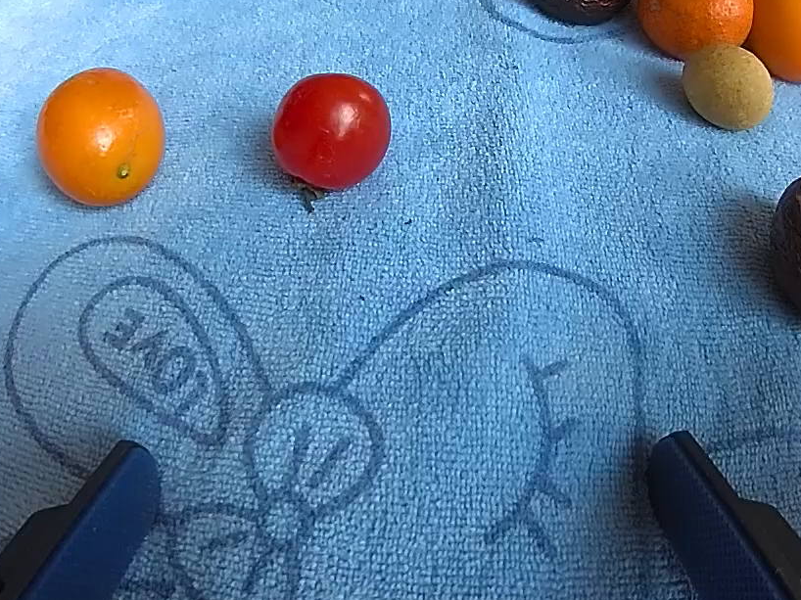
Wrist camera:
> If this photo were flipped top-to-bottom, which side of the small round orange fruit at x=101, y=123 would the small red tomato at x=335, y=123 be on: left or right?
Right
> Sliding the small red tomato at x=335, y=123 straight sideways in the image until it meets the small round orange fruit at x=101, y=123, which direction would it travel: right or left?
Left
